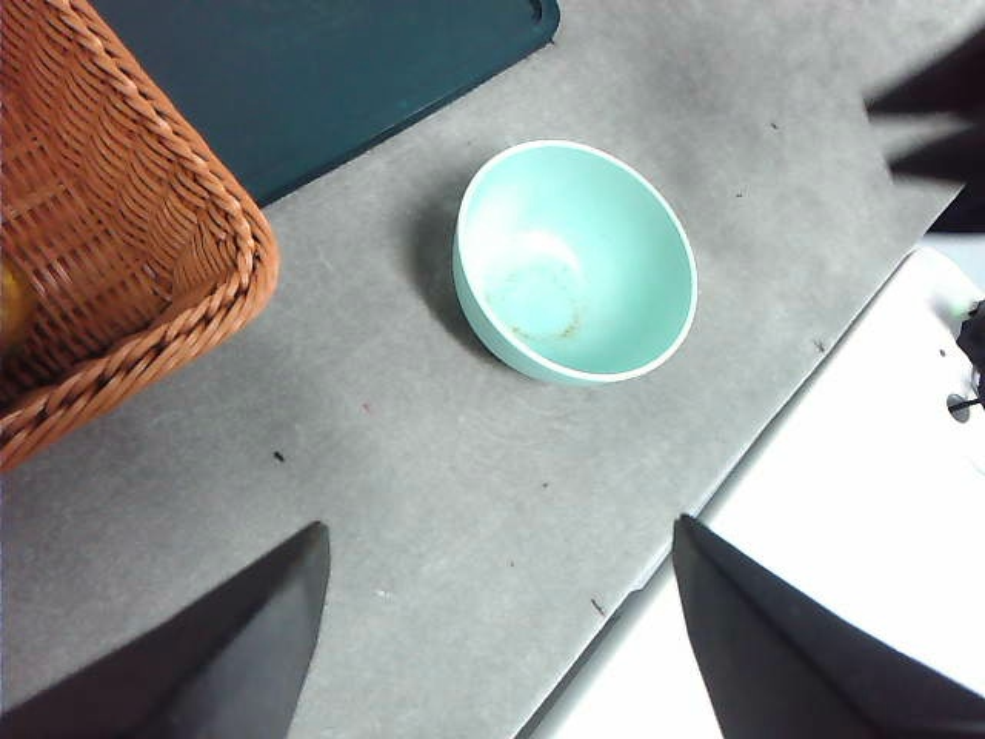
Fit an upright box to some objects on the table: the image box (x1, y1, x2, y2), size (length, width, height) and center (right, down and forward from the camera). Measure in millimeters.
mint green bowl: [454, 140, 697, 385]; [121, 115, 55]; [33, -43, 342] mm

